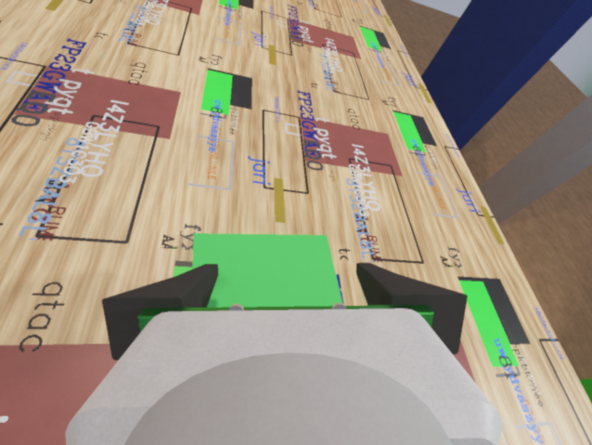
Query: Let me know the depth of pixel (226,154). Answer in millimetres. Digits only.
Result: 253
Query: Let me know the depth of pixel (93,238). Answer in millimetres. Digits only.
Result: 183
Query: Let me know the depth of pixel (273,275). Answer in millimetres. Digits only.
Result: 195
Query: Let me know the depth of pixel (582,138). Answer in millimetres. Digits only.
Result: 1253
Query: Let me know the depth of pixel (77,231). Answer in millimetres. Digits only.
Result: 183
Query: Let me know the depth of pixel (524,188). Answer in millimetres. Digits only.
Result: 1472
